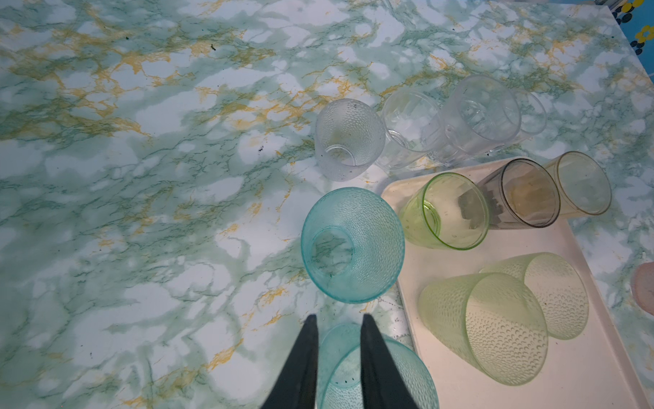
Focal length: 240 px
whats closer to the camera point <384, 0> or point <171, 60>
A. point <384, 0> B. point <171, 60>
=> B
How far off is point <80, 174> from whoever took this picture?
A. 0.274 m B. 0.428 m
=> A
camera distance: point <542, 349> less than point <314, 163>?
A. Yes B. No
=> A
